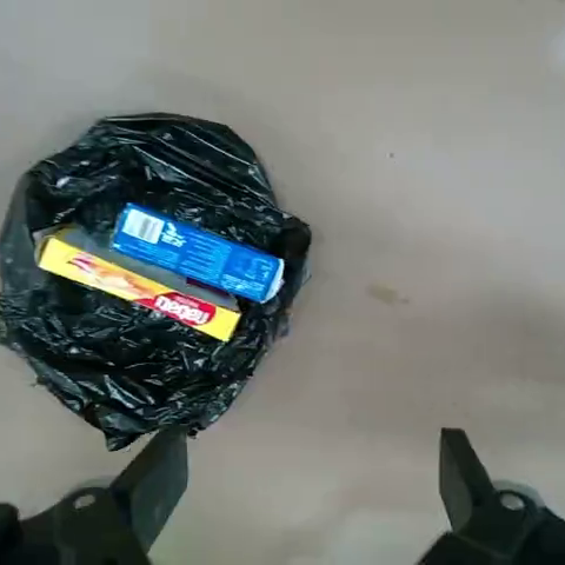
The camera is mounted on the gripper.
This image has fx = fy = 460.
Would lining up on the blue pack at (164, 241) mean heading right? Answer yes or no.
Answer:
No.
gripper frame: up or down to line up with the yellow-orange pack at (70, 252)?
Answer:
up
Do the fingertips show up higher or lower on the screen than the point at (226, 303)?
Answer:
Lower.
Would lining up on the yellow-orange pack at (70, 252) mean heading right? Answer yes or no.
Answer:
No.
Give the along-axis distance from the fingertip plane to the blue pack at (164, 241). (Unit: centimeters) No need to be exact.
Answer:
34
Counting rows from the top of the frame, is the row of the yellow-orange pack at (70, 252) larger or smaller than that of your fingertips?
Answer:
Smaller.
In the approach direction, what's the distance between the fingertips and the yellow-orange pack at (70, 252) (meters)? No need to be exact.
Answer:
0.28
